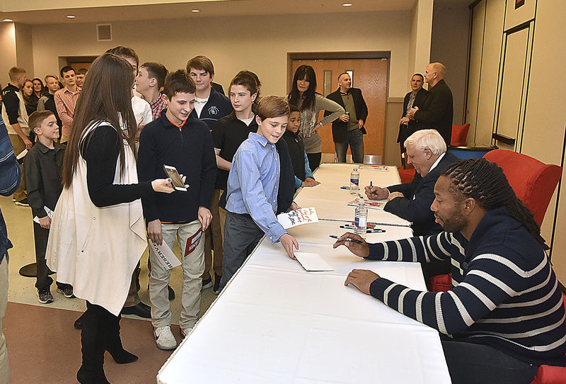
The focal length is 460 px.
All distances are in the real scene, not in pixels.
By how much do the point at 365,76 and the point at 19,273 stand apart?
21.9 ft

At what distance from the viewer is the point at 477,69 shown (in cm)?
704

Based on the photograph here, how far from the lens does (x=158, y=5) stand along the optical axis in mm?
7441

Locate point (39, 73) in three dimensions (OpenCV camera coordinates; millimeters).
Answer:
(-5185, -2528, 9711)

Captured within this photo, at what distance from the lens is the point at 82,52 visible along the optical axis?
944 cm

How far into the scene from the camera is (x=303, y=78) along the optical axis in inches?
161

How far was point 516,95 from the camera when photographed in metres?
4.75

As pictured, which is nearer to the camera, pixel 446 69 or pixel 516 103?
pixel 516 103

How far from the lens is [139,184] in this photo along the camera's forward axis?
1.88 m

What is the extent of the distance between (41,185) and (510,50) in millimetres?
4895

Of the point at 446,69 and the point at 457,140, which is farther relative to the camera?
the point at 446,69

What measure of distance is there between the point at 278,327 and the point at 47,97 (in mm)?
6279

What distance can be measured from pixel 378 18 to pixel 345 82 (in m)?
2.42

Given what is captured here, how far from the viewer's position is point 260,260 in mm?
1924

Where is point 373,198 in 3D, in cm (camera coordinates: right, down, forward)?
(64, 4, 322)

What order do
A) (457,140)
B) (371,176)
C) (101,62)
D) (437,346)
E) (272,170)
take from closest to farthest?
(437,346) < (101,62) < (272,170) < (371,176) < (457,140)

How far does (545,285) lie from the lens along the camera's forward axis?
4.56 ft

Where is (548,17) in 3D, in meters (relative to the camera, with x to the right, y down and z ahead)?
(2.25, -1.48, 3.86)

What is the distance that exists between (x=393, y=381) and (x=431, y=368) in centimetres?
13

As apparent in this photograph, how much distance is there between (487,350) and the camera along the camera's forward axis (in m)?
1.45

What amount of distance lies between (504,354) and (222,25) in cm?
828

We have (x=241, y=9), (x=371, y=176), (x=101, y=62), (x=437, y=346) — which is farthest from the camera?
(x=241, y=9)

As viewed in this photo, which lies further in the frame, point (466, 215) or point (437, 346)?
point (466, 215)
